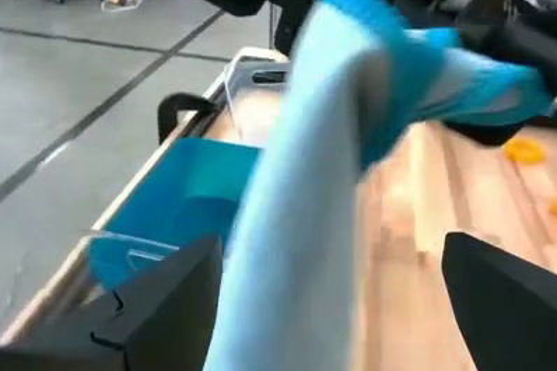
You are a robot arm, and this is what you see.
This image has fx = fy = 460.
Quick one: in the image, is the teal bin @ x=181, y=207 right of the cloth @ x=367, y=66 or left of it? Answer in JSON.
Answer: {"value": "left"}
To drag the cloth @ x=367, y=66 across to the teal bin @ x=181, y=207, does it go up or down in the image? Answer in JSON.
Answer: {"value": "down"}
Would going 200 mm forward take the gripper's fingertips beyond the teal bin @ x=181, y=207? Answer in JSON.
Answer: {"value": false}
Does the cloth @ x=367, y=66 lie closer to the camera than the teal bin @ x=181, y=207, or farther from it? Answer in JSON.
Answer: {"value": "closer"}
